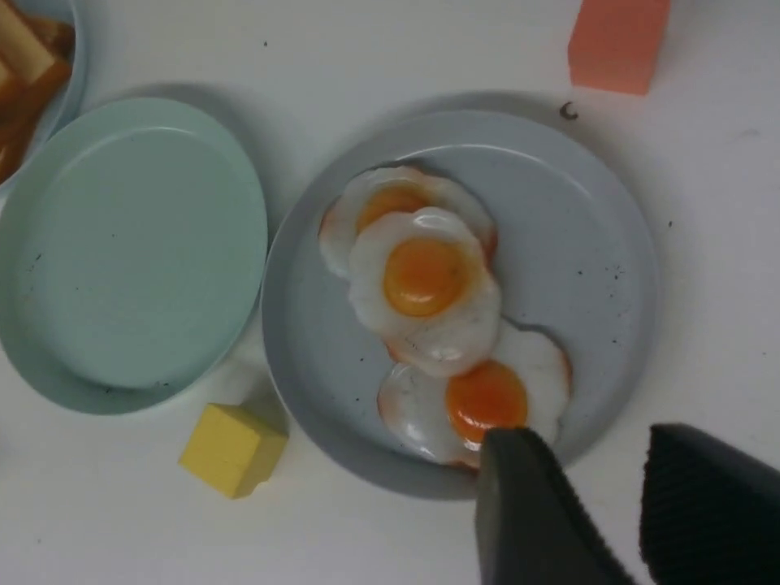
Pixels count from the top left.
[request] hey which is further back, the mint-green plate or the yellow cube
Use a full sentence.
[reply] Of the mint-green plate and the yellow cube, the one sitting further away is the mint-green plate.
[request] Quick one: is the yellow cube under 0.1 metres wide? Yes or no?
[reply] Yes
